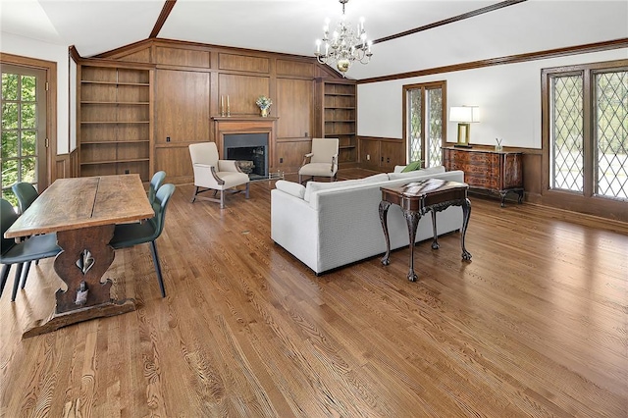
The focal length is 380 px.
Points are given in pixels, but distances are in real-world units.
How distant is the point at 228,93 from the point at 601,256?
6.65 m

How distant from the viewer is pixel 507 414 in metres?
1.63

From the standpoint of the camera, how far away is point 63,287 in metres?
2.91

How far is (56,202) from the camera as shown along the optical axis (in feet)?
8.75

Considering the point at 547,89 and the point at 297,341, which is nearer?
the point at 297,341

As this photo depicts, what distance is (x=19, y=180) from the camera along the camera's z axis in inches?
166

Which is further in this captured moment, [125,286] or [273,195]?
[273,195]

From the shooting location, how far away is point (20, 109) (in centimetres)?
417

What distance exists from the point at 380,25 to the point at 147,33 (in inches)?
149

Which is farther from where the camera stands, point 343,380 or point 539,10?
point 539,10

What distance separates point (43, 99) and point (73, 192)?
234 cm

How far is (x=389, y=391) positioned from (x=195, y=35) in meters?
6.68

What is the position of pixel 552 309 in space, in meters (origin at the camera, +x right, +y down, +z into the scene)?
(1.60, 0.67, 2.55)

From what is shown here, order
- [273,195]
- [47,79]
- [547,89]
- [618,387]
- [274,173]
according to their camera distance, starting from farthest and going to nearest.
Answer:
[274,173]
[547,89]
[47,79]
[273,195]
[618,387]

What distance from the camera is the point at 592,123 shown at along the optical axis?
498 cm

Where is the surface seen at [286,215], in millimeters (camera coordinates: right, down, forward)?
(-264, 60, 3609)

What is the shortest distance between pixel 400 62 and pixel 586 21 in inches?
133

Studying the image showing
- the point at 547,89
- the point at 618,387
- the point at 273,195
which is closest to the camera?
the point at 618,387

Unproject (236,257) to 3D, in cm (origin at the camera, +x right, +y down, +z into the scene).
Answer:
(-73, 46, 362)

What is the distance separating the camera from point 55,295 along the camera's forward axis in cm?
252

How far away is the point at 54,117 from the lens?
4688mm

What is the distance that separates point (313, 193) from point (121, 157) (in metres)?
5.27

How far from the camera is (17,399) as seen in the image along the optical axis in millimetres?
1729
